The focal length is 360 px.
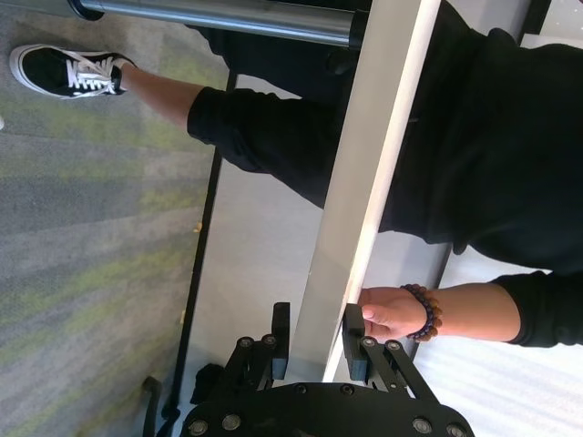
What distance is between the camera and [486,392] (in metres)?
1.279

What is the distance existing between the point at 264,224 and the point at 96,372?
31.46 inches

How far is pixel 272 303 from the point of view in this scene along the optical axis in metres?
1.524

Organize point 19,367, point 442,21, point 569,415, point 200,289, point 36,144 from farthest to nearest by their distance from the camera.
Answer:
point 200,289 > point 569,415 > point 19,367 > point 36,144 > point 442,21

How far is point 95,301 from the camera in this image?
1.115 metres

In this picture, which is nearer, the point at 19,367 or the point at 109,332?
the point at 19,367

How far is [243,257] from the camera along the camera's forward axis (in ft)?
5.067

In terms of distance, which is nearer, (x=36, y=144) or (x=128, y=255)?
(x=36, y=144)

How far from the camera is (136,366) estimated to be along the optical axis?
1425 mm

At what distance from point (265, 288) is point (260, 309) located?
9.9 cm

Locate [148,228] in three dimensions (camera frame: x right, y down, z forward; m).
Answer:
(-0.502, 0.026, 1.262)

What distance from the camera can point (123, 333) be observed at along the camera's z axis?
1294mm

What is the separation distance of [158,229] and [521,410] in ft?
4.720

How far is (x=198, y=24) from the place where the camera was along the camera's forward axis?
349mm

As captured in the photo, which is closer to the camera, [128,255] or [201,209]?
[128,255]

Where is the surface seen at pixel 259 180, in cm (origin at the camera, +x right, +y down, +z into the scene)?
(-13.2, -16.3, 147.4)

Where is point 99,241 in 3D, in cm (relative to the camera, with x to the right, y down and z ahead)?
(-57.2, 6.3, 106.7)

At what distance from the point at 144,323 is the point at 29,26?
3.412 feet

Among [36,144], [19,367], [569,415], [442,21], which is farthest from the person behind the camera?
[569,415]

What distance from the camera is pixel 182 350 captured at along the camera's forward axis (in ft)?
5.654

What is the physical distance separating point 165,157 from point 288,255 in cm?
60.3

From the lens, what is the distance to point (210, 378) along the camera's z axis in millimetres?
1562

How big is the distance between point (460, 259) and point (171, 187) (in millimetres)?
1064
